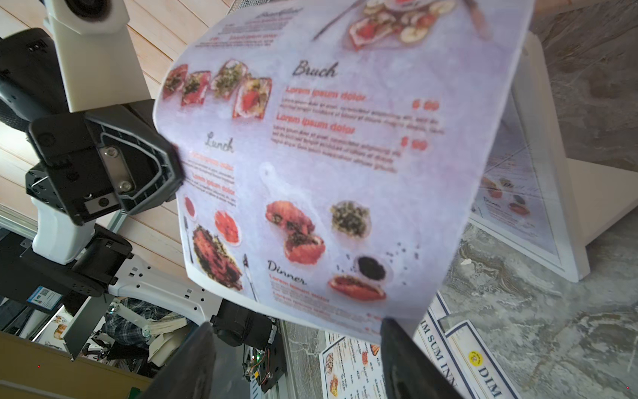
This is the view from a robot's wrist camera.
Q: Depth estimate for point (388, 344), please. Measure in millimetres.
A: 78 millimetres.
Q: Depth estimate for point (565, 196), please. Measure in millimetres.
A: 204 millimetres.
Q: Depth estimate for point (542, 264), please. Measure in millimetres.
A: 275 millimetres.
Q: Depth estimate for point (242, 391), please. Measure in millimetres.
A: 568 millimetres.
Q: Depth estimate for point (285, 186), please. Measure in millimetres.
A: 89 millimetres.
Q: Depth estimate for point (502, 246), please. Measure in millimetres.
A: 311 millimetres.
